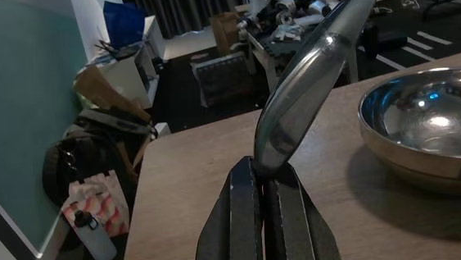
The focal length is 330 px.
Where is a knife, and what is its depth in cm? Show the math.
Pixel: (313, 74)
Endpoints: (293, 56), (335, 81)
Span in the image = sqrt((335 - 293)^2 + (81 - 56)^2) = 49 px
True span ≈ 1.2 cm
Depth = focal length * true span / span in the image = 330 * 1.2 / 49 = 8.1 cm
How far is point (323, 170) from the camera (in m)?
0.373
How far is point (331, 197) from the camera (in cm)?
33.5
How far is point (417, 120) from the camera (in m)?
0.334
